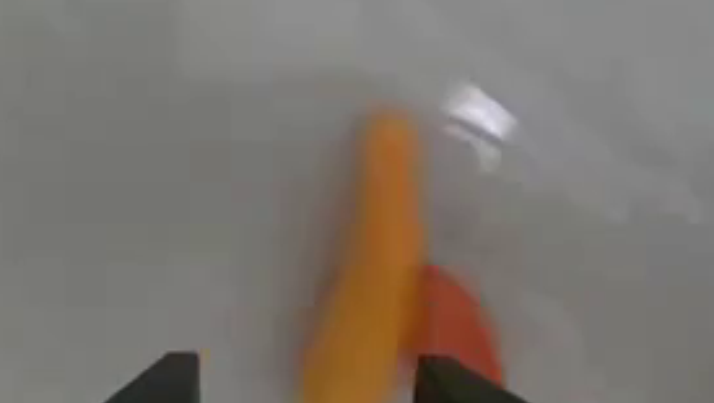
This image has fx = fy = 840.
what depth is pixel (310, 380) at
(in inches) 6.2 in
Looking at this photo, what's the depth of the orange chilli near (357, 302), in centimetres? 15.2 cm
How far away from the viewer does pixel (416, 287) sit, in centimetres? 16.0 cm
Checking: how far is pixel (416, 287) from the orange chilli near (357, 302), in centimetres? 1.3 cm
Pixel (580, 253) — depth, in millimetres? 175 mm
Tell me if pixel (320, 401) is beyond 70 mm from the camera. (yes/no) yes
